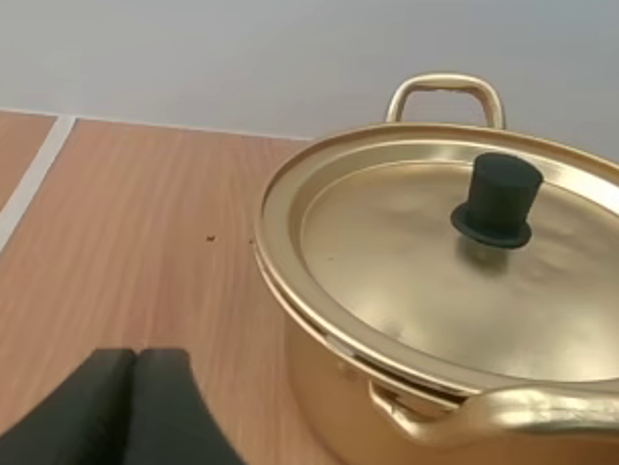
[request] depth from camera for the black knob at column 504, row 181
1. 7.5 centimeters
2. 14.0 centimeters
3. 48.8 centimeters
4. 26.1 centimeters
[reply] 4
[request] depth from camera for the gold pot at column 486, row 360
1. 40.8 centimeters
2. 23.0 centimeters
3. 13.0 centimeters
4. 7.3 centimeters
[reply] 2
[request] Let's figure out how wide the black knob at column 504, row 181 is.
1. 9.0 centimeters
2. 2.0 centimeters
3. 19.0 centimeters
4. 4.3 centimeters
[reply] 2
[request] Can you estimate how long the black knob at column 504, row 181 is?
[reply] 3.1 centimeters
